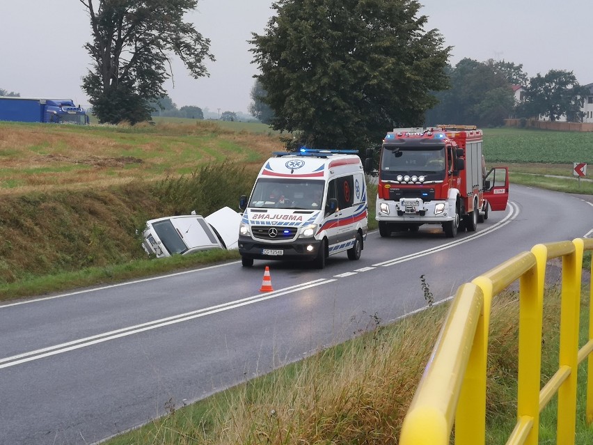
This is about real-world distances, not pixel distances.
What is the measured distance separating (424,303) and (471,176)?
683 inches

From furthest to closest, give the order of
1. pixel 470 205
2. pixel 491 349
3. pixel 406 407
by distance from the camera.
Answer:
pixel 470 205
pixel 491 349
pixel 406 407

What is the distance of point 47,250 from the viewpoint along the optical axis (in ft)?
77.0

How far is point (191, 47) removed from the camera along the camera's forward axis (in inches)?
2859

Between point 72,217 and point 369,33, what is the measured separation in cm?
2151

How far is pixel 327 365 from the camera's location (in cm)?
723

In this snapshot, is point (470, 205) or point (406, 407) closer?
point (406, 407)

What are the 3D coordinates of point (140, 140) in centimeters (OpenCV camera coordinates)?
(-861, -455, 5056)

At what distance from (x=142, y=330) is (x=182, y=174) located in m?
22.4

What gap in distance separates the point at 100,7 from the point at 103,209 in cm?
5000

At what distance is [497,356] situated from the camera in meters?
8.06

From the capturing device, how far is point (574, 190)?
5969 cm

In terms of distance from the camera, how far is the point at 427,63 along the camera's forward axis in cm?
4312

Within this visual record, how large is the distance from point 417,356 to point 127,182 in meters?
23.9

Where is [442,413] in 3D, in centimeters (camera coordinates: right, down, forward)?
(27, 35, 167)

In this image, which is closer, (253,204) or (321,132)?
(253,204)

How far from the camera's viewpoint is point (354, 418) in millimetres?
5918

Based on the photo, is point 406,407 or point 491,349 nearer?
point 406,407

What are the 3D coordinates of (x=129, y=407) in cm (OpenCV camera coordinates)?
(-158, 175, 864)

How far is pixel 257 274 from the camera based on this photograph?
2031cm

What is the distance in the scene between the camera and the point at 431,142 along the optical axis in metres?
28.7

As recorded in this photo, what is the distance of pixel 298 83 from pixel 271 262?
20.5 metres

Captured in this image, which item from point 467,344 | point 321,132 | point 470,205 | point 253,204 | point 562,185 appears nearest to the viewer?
point 467,344
